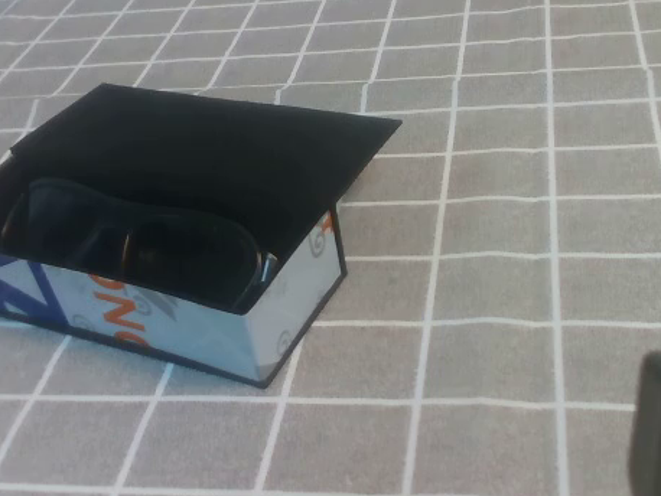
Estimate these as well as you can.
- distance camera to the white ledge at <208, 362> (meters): White ledge not visible
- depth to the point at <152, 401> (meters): 0.348
